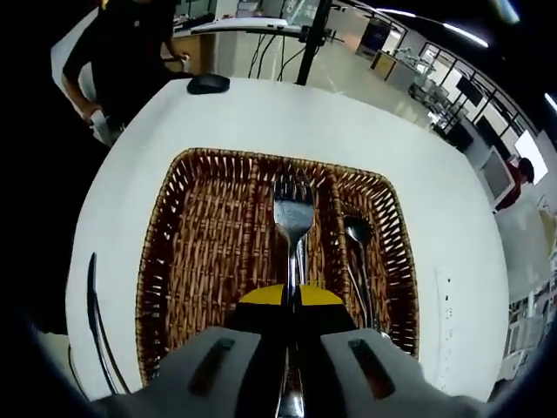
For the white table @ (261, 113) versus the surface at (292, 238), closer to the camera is the surface at (292, 238).
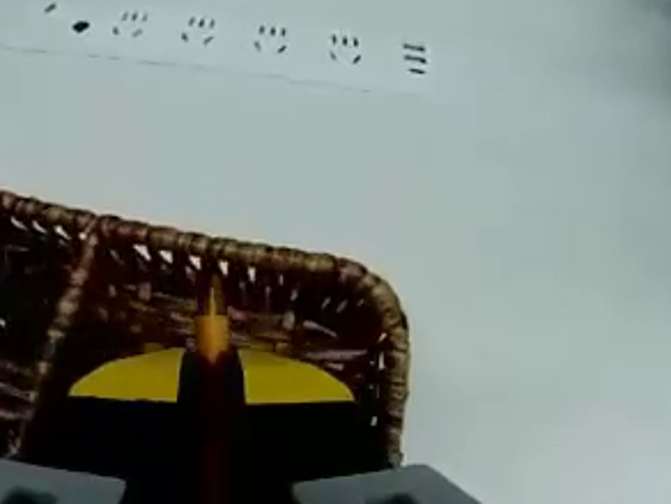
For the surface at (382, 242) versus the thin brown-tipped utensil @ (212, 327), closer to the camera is the thin brown-tipped utensil @ (212, 327).
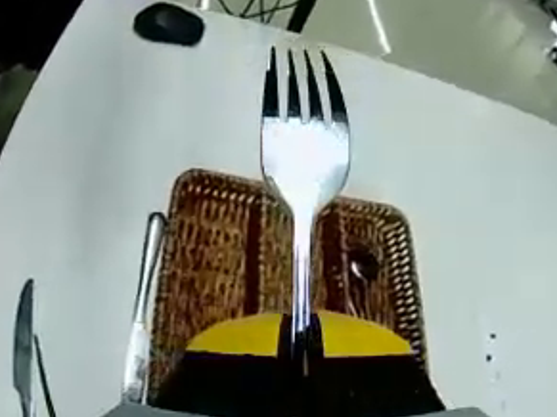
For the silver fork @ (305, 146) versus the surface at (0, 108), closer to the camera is the silver fork @ (305, 146).
